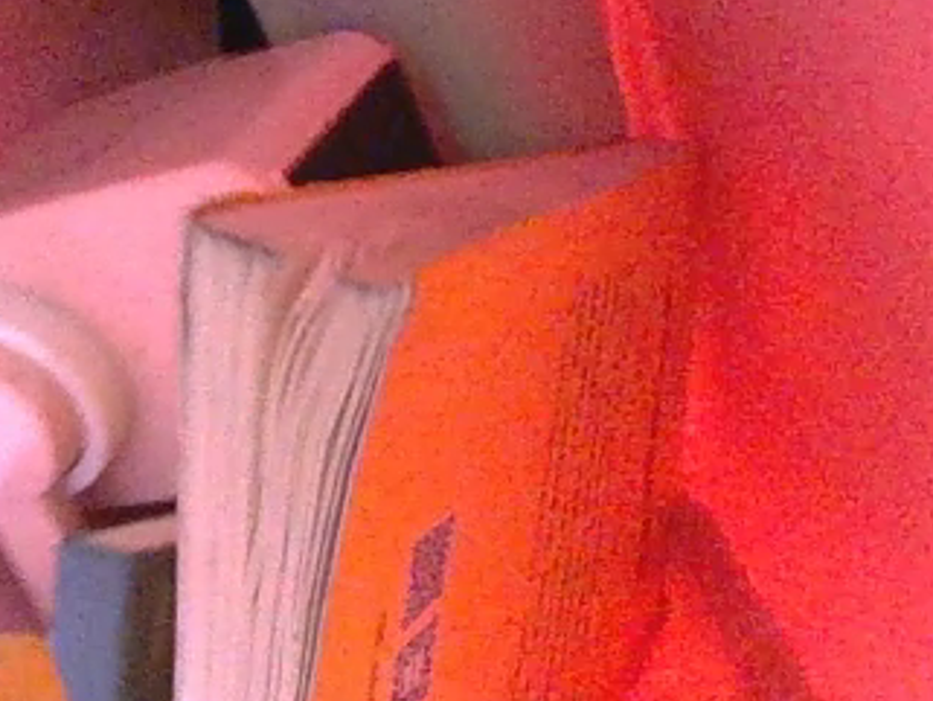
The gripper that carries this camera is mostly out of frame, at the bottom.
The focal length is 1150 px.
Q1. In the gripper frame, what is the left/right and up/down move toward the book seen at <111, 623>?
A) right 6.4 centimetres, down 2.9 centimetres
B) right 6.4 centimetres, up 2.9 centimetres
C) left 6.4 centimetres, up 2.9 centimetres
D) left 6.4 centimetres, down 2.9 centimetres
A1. D) left 6.4 centimetres, down 2.9 centimetres

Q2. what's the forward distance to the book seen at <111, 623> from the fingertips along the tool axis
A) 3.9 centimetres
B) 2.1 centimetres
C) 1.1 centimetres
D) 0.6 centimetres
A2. A) 3.9 centimetres

